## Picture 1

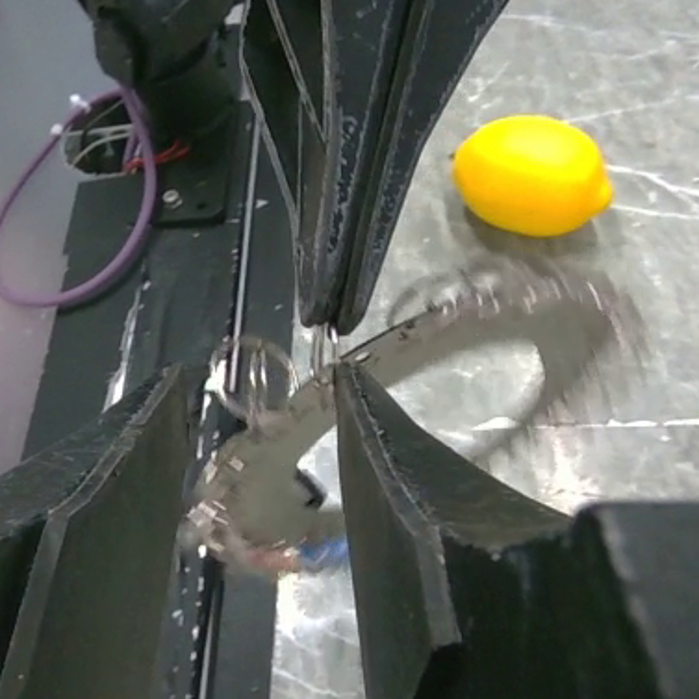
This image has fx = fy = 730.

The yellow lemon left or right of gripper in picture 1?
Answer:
right
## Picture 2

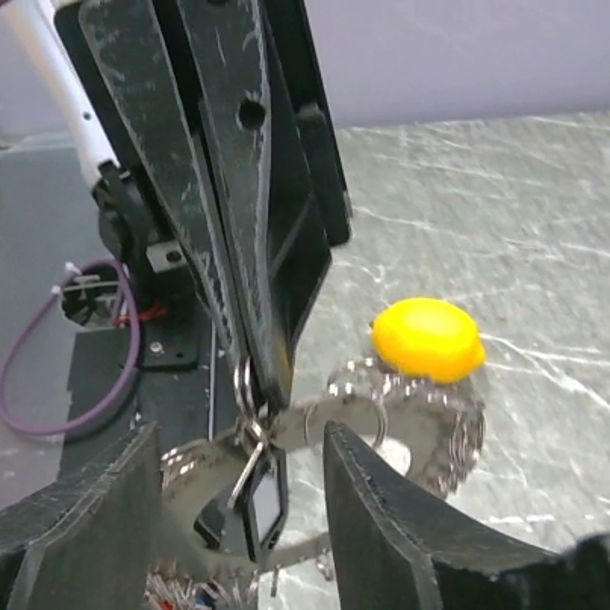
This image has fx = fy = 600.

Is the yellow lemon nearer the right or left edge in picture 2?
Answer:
right
